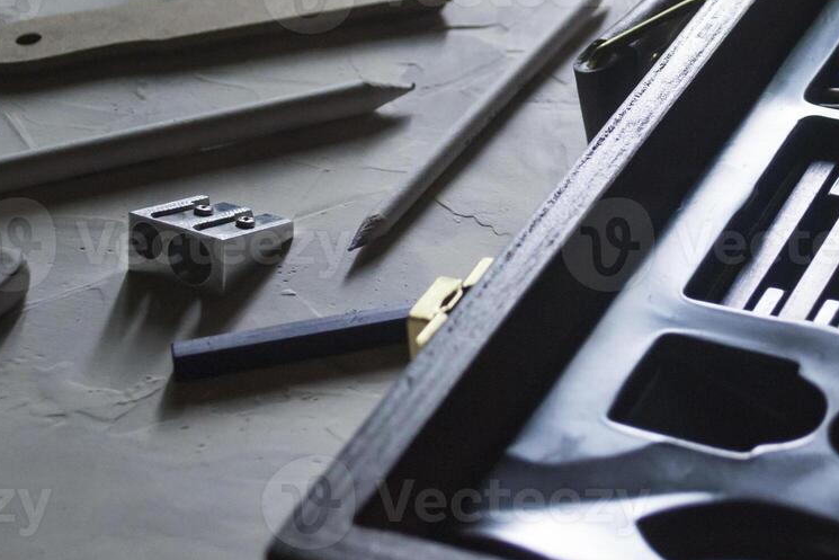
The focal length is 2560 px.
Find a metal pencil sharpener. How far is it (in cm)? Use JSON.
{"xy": [206, 242], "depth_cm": 55.3}
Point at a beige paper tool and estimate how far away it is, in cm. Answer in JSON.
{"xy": [213, 16], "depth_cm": 63.6}
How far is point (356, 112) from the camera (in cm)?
60.3
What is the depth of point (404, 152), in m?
0.60
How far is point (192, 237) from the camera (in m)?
0.55
